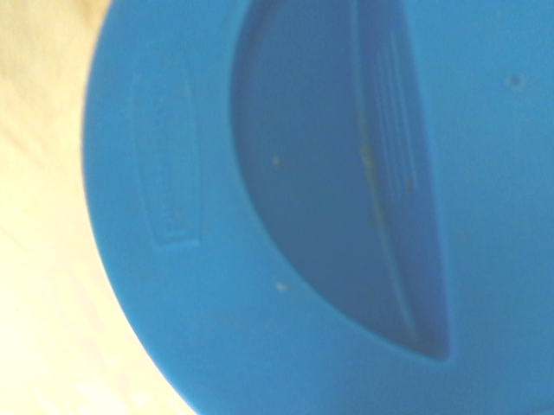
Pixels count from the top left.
Quick one: the surface at (38, 129) nearer the lens than the surface at (25, 337)? Reply YES or NO.

YES

How far does the camera sit from the surface at (70, 149)?

13.2 in

i need the depth for the surface at (19, 317)

16.0 in

Depth-wise, which is further back, the surface at (80, 375) or the surface at (60, 39)?

the surface at (80, 375)

At what distance from the camera does the surface at (65, 99) appear?

12.4 in

